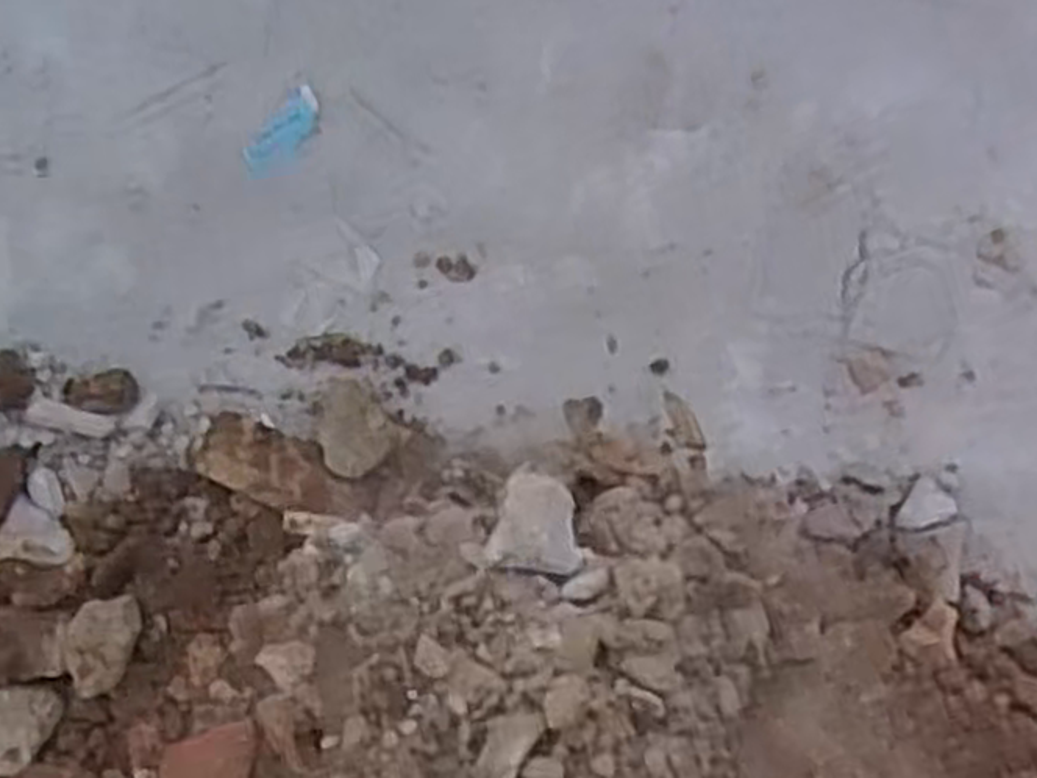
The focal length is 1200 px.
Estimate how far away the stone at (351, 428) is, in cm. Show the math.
Opposite edges: (354, 378), (354, 479)
Actual size ≈ 9.8 cm
Size in the image = 479 - 378 = 101 px
Depth = focal length · actual size / size in the image = 1200 · 9.8 / 101 = 116.4 cm
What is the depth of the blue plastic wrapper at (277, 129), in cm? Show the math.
Opposite edges: (317, 97), (250, 172)
Actual size ≈ 10.2 cm
Size in the image = √((317 - 250)² + (172 - 97)²) = 101 px
Depth = focal length · actual size / size in the image = 1200 · 10.2 / 101 = 121.2 cm
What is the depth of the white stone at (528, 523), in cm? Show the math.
Opposite edges: (533, 471), (533, 572)
Actual size ≈ 6.9 cm
Size in the image = 572 - 471 = 101 px
Depth = focal length · actual size / size in the image = 1200 · 6.9 / 101 = 82.0 cm
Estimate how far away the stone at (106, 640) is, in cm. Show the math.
Opposite edges: (96, 599), (96, 697)
Actual size ≈ 8.7 cm
Size in the image = 697 - 599 = 98 px
Depth = focal length · actual size / size in the image = 1200 · 8.7 / 98 = 106.5 cm
